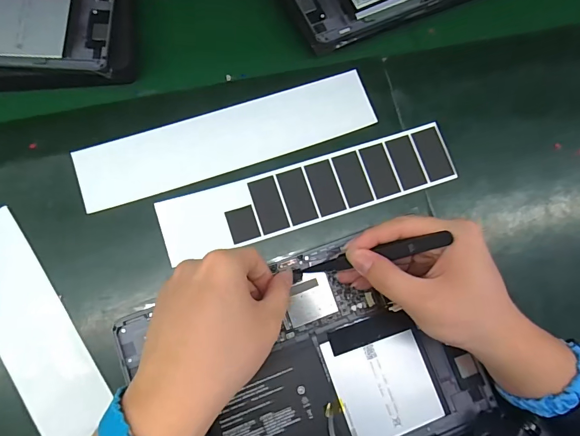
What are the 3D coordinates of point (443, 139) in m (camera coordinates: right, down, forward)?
(0.144, -0.074, 0.354)

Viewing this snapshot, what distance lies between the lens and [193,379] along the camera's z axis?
7.90 inches

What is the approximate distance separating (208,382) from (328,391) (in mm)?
119

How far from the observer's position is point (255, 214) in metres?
0.333

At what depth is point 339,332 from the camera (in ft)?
0.968

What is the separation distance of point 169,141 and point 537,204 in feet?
1.137

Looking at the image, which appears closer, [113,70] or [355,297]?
[355,297]

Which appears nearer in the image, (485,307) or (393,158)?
(485,307)

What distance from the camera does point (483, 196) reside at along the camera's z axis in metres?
0.351

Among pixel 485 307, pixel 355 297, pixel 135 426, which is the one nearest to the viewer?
pixel 135 426

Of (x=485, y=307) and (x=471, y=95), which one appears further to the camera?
(x=471, y=95)

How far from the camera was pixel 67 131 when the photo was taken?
1.078ft

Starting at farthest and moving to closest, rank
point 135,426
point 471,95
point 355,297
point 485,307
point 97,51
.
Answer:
point 471,95
point 97,51
point 355,297
point 485,307
point 135,426

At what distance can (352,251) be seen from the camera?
26.2cm

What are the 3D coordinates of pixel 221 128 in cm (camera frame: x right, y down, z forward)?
(-6.3, -8.2, 34.6)

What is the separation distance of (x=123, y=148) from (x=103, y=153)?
0.059 ft

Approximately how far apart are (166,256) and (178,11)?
0.252m

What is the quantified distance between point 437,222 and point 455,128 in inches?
6.17

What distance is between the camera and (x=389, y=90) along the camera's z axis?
36.2 centimetres

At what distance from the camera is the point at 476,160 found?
35.5 cm

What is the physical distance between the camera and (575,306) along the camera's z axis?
13.69 inches

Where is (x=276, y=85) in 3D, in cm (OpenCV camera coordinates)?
(-1.3, -12.7, 35.9)

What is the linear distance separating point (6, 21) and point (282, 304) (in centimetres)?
35.0
